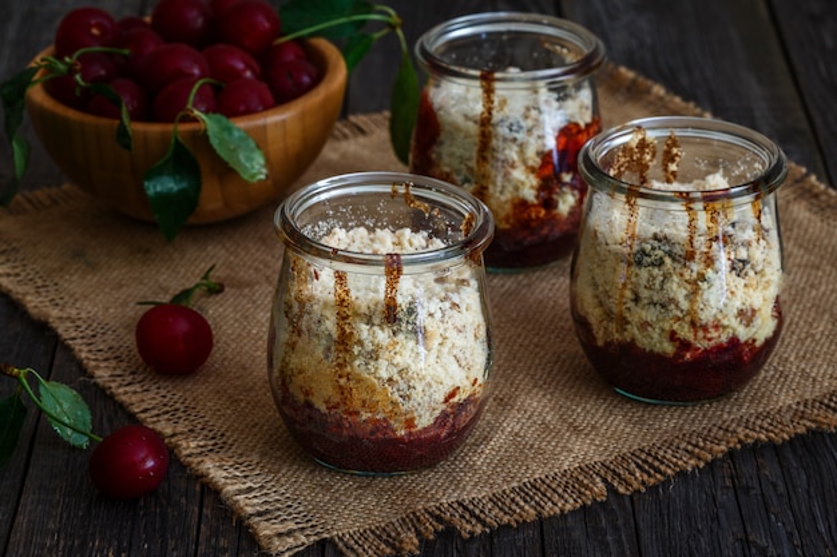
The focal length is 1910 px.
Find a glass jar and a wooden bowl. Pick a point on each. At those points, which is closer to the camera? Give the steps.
Glass jar: at (380, 319), depth: about 56.3 cm
Wooden bowl: at (218, 180), depth: about 72.5 cm
Compare the depths: 56.3 < 72.5
Closer to the camera: glass jar
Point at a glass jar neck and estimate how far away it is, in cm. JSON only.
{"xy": [373, 213], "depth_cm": 61.7}
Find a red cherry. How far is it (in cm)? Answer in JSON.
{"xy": [129, 462], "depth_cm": 57.5}
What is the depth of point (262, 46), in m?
0.748
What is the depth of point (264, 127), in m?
0.717
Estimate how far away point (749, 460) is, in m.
0.605
